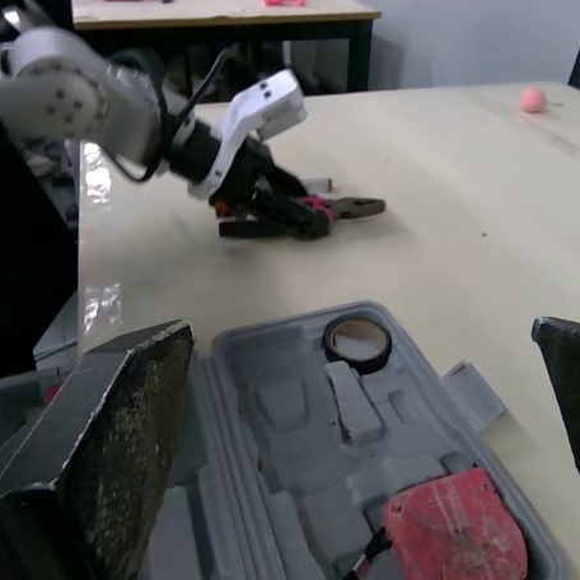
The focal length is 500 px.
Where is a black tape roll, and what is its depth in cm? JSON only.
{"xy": [358, 327], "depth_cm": 33.1}
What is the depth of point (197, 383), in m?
0.280
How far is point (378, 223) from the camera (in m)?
0.454
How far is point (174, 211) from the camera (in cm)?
45.7
